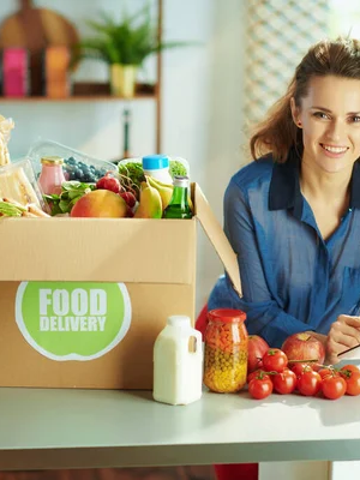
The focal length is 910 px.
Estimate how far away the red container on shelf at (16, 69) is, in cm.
437.9
